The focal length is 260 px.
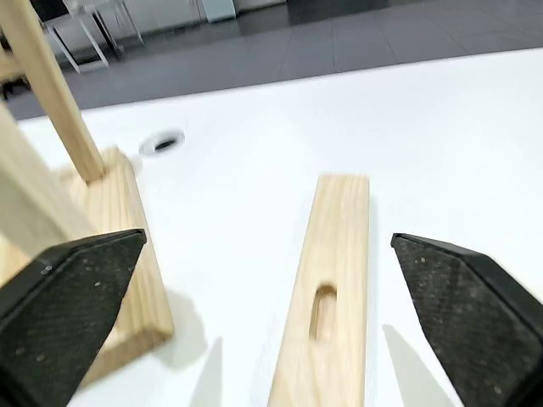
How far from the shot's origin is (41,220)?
0.388ft

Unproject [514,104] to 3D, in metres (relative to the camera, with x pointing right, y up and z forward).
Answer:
(0.231, 0.108, 0.240)

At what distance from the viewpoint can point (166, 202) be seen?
0.775 ft

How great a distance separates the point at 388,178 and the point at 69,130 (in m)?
0.26

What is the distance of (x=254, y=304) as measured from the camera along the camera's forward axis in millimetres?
153

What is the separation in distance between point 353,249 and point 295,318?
0.164 feet

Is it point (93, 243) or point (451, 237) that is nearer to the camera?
point (93, 243)

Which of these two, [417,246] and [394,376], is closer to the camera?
[417,246]

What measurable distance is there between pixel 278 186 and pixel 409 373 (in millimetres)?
155

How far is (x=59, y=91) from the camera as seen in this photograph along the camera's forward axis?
7.67 inches

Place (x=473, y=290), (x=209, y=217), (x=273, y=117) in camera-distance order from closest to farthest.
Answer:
(x=473, y=290) < (x=209, y=217) < (x=273, y=117)

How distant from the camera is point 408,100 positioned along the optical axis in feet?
0.92

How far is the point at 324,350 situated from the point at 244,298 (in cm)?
6.1

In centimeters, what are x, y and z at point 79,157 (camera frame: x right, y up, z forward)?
(-16.7, 5.4, 22.6)

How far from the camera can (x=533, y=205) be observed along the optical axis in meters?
0.16

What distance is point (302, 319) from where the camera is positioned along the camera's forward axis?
122 millimetres

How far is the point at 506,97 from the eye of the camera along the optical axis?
0.820 ft

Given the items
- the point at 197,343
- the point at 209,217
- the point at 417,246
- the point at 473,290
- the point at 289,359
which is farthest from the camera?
the point at 209,217

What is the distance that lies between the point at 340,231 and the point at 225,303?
8.2 centimetres

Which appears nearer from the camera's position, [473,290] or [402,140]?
[473,290]

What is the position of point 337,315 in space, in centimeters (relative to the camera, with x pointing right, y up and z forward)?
(3.2, -4.6, 12.2)

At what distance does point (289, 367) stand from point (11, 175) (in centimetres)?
14.1

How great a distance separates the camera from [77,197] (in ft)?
0.76
